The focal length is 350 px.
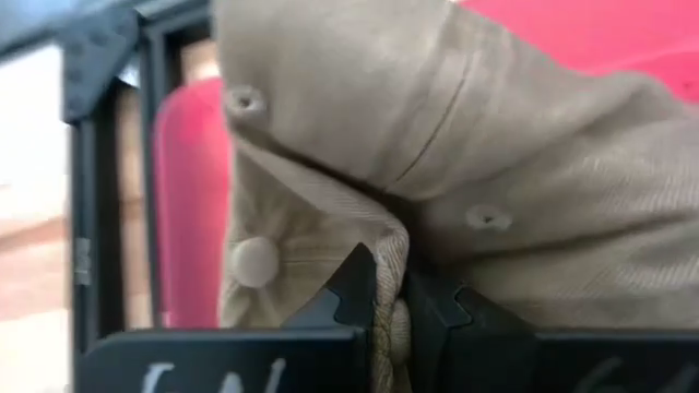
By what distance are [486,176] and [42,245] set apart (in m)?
0.283

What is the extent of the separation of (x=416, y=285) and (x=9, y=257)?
0.298m

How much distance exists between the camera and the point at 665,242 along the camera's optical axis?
0.078 m

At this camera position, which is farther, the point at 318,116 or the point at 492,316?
the point at 318,116

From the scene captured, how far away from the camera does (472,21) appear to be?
3.18 inches

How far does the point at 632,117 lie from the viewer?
0.082 meters

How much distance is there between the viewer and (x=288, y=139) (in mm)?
92

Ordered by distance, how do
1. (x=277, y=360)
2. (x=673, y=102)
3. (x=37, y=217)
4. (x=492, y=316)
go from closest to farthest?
(x=277, y=360), (x=492, y=316), (x=673, y=102), (x=37, y=217)

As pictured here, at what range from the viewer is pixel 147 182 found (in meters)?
0.210

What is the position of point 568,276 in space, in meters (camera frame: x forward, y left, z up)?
(0.086, -0.053, -0.019)

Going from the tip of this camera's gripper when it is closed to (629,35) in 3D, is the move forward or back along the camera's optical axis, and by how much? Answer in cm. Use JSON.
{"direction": "forward", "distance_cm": 4.3}

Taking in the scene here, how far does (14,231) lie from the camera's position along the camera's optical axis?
24.2 centimetres

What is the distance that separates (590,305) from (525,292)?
0.046 feet

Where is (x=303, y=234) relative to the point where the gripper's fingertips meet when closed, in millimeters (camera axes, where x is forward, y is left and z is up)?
(2, 26, 8)

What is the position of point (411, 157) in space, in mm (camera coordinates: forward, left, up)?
(83, -14, 10)

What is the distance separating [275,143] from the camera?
0.095m

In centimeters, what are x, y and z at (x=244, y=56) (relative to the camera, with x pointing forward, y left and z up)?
(8.6, 2.6, 3.5)

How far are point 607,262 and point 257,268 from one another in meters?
0.094

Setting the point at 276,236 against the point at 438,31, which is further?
the point at 276,236

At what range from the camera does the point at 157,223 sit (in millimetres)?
205

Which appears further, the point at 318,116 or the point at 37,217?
the point at 37,217

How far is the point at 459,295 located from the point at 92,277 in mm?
215

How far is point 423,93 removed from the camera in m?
0.075

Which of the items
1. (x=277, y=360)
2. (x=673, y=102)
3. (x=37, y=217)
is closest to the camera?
(x=277, y=360)

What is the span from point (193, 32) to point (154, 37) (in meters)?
0.024

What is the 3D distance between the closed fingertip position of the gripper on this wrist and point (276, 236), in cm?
3.5

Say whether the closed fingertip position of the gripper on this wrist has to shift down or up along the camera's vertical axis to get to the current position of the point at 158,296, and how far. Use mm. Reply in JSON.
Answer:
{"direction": "down", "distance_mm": 35}
